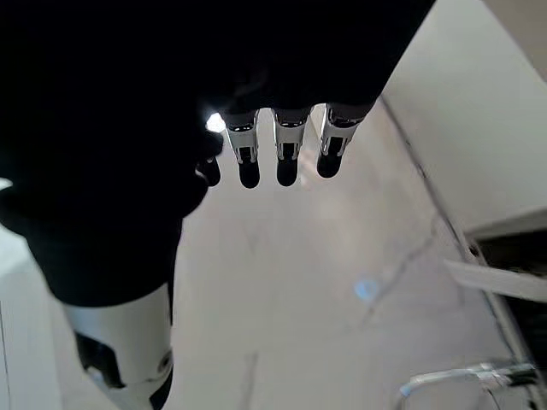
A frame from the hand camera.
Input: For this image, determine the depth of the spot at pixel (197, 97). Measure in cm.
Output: Approx. 5.1 cm
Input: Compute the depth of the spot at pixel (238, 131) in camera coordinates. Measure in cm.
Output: Approx. 15.2 cm
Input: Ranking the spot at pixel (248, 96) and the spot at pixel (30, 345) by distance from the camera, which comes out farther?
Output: The spot at pixel (30, 345)
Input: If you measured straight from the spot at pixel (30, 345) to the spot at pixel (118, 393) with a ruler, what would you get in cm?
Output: Approx. 104.8 cm
